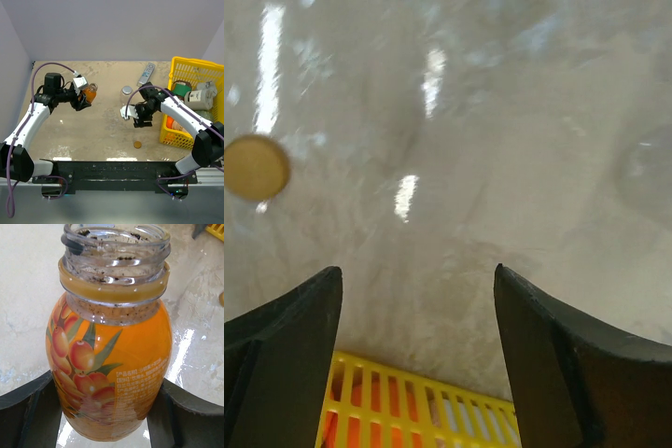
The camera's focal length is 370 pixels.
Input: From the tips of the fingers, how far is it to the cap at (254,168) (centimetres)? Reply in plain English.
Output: It measures 13.5 cm.
